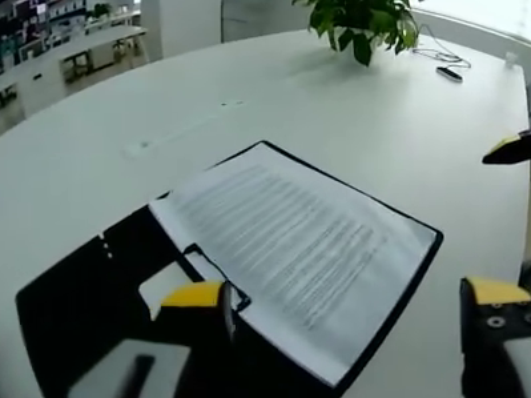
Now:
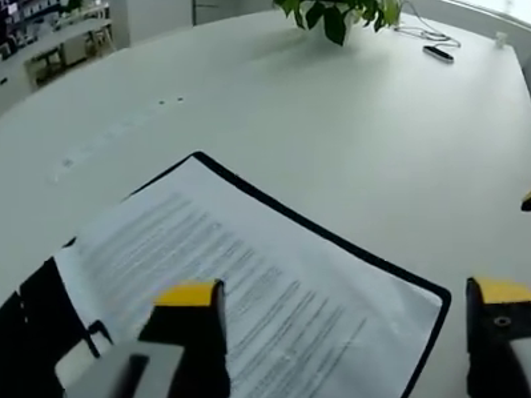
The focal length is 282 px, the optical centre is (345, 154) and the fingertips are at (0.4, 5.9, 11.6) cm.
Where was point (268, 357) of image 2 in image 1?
[326, 255]
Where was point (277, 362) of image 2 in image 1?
[333, 258]
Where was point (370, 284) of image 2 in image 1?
[390, 219]
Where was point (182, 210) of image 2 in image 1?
[262, 174]
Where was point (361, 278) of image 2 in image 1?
[384, 215]
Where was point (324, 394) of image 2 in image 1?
[362, 277]
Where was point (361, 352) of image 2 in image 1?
[385, 253]
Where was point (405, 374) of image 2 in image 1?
[413, 267]
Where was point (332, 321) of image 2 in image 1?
[366, 236]
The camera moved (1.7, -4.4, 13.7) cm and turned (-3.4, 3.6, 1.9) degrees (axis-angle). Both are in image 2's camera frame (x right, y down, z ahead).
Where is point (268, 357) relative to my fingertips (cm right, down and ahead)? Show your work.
Match in image 1: (326, 255)
Lens distortion: too large to triangulate
Depth by eye ~ 14.4 cm
Right of the camera ~ -5.0 cm
Down from the camera ~ 13.3 cm
Offset = (right, down, depth) - fingertips = (-5.0, 13.3, 14.4) - (0.4, 5.9, 11.6) = (-5.4, 7.4, 2.8) cm
If I closed now, would that point be between the fingertips? no
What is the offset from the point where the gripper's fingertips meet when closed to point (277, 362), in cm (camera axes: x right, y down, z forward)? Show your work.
Match in image 1: (333, 258)
Lens distortion: too large to triangulate
Depth by eye ~ 14.2 cm
Right of the camera ~ -4.4 cm
Down from the camera ~ 13.5 cm
Offset = (right, down, depth) - fingertips = (-4.4, 13.5, 14.2) - (0.4, 5.9, 11.6) = (-4.8, 7.6, 2.6) cm
If I closed now, would that point be between the fingertips? no
